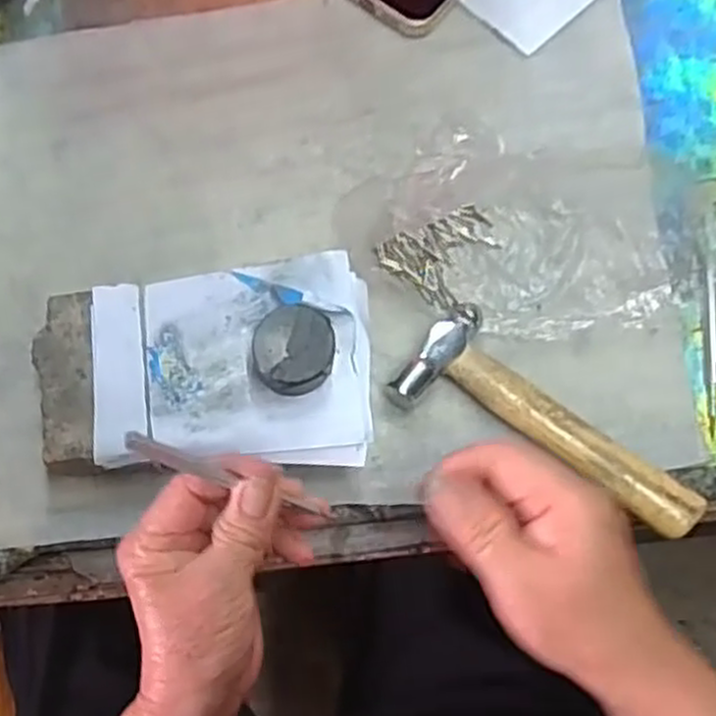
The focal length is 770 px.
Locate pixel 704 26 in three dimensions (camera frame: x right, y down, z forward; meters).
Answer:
(0.170, -0.163, 0.514)

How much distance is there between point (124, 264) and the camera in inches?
17.27

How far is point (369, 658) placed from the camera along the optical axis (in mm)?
532

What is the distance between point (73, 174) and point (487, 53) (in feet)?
0.778

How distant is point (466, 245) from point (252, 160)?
5.00 inches

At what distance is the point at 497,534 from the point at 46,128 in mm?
345

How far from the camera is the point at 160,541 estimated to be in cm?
29.8

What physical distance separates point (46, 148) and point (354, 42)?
183 mm

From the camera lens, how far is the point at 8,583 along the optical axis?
0.391 m

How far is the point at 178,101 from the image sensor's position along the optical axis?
47.0cm

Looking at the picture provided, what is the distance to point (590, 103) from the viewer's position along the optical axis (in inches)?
19.32

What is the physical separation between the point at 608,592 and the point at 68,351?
0.882 feet

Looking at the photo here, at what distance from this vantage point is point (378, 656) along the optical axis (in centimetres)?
53.1

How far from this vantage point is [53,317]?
0.388 m

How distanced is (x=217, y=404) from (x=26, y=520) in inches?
4.90

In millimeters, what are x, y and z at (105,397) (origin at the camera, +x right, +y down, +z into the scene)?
(-127, 19, 374)

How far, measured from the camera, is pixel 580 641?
306 millimetres

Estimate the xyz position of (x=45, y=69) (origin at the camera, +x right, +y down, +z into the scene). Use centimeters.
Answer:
(-18.8, -16.6, 47.3)
